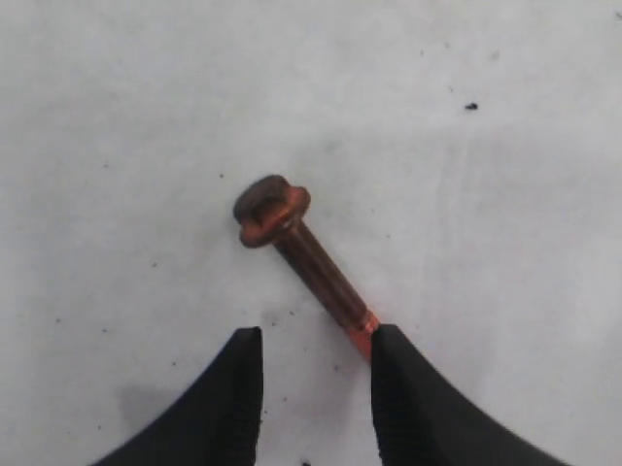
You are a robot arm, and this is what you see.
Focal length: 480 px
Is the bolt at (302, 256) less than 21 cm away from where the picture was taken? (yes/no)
yes
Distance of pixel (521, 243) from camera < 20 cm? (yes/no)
yes
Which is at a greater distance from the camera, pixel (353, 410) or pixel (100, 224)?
pixel (353, 410)
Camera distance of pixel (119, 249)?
~12.9 cm
